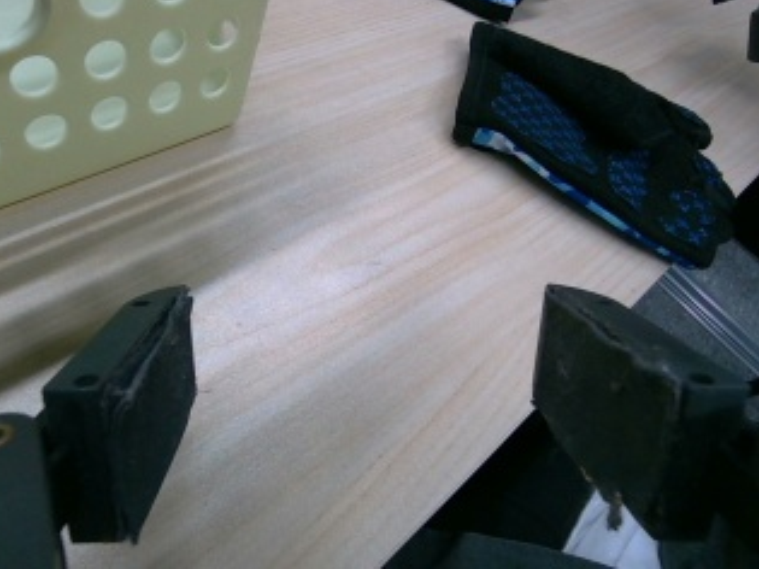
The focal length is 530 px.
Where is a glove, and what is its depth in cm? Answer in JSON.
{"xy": [552, 109], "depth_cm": 20.2}
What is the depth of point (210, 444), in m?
0.115
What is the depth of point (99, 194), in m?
0.139
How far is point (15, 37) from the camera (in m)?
0.096
